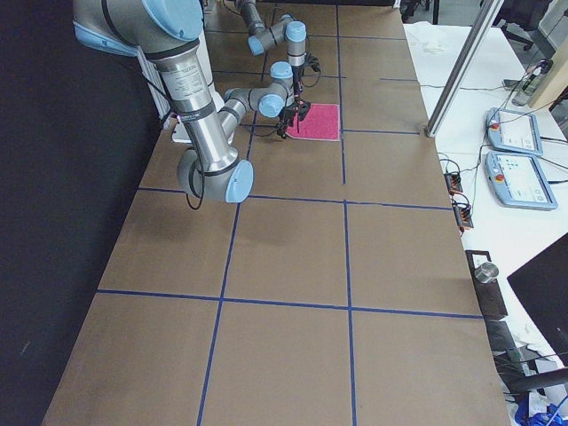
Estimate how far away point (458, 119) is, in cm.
167.6
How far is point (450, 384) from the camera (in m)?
0.888
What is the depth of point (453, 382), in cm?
89.1
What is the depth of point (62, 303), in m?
1.020
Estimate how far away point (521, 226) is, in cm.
129.7
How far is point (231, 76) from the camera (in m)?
1.697
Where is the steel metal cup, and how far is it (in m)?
(487, 272), 1.093 m
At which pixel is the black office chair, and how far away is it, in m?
(525, 15), 2.978 m
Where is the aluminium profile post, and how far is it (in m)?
(480, 33), 1.054 m
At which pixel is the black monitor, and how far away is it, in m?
(540, 284), 0.885 m
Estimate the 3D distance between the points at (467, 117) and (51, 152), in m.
1.785
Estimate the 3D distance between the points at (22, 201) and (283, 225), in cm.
74.7
